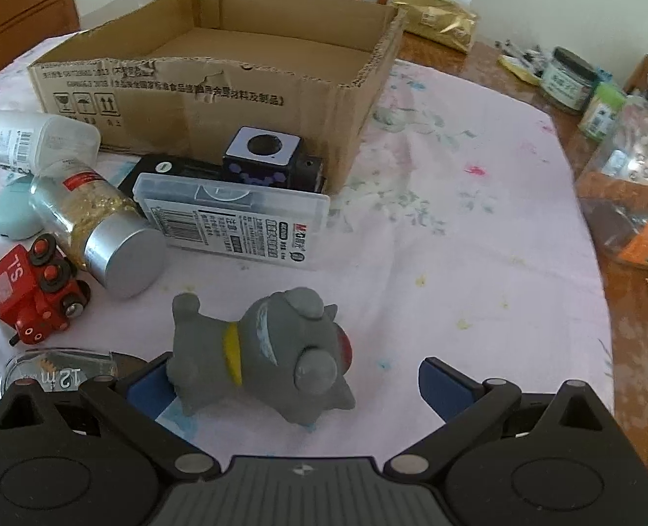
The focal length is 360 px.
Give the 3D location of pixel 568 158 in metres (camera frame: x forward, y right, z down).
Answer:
(0.312, 0.260, -0.111)

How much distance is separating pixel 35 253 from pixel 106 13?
61.4 centimetres

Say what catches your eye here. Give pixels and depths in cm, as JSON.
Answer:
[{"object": "grey toy dog", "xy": [261, 354], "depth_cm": 12.1}, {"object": "dark cube", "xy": [265, 153], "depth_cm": 17.1}, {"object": "red toy train", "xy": [36, 294], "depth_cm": 13.4}, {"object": "open cardboard box", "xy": [216, 84], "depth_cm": 17.1}, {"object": "gold bag", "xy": [438, 20], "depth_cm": 41.7}, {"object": "flat plastic case", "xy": [236, 217], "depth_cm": 15.2}]

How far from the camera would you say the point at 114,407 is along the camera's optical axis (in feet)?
0.223

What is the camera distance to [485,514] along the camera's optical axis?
4.0 cm

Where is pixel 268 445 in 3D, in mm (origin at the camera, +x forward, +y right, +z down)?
(137, -22, 76)

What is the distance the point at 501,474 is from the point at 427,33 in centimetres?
55.2

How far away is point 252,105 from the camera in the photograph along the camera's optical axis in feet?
0.580

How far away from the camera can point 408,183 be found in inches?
9.43

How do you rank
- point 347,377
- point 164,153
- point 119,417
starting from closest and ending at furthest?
1. point 119,417
2. point 347,377
3. point 164,153

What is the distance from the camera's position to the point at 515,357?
17.4 centimetres

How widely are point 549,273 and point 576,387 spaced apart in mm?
164

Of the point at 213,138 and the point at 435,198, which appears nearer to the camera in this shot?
the point at 213,138

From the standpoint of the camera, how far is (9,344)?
13.8 cm

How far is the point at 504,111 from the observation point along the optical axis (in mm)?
338

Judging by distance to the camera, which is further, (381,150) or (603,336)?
(381,150)

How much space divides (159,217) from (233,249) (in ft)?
0.134

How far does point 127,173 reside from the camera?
21.8cm
